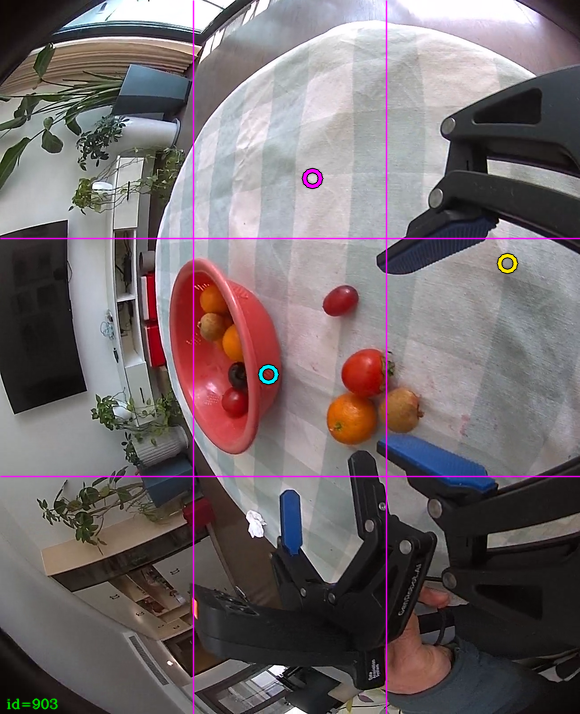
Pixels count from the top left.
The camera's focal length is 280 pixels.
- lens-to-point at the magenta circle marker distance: 0.180 m
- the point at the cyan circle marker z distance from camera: 0.220 m
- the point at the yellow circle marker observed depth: 0.110 m
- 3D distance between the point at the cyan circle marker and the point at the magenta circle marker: 0.161 m
